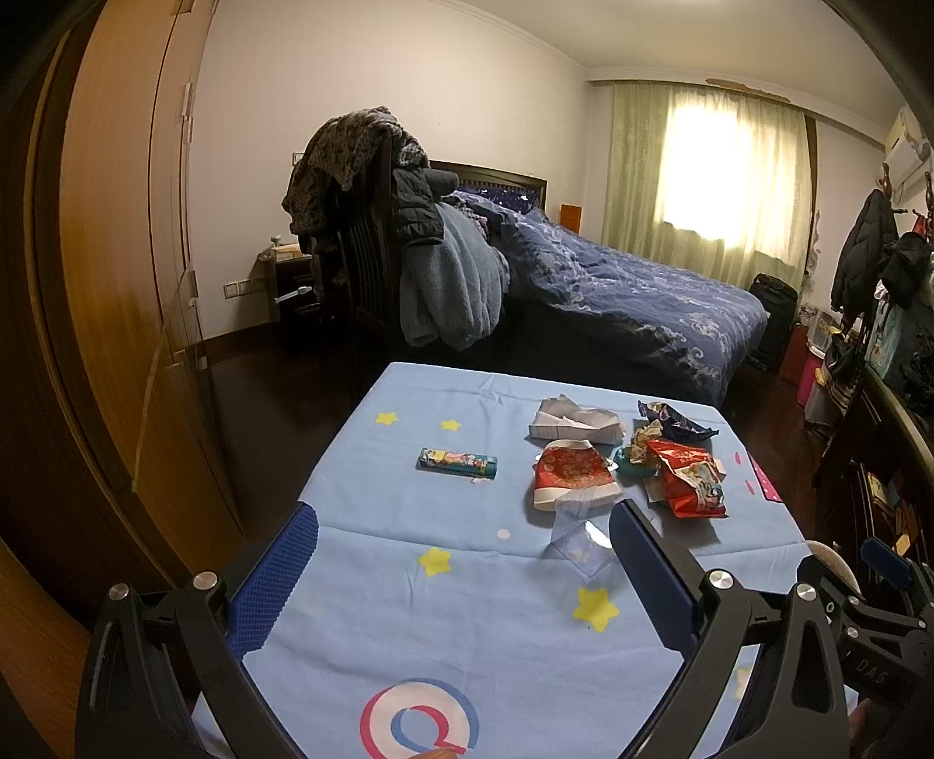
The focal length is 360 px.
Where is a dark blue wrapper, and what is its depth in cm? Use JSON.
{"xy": [673, 421], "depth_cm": 43.1}
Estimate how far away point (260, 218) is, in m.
1.636
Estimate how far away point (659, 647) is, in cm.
19.4
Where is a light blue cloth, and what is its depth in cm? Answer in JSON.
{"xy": [443, 608], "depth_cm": 23.1}
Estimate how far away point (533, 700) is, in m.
0.169
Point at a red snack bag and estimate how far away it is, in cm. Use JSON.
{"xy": [691, 478], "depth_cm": 30.5}
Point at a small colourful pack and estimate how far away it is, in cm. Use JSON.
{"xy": [459, 460], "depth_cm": 36.2}
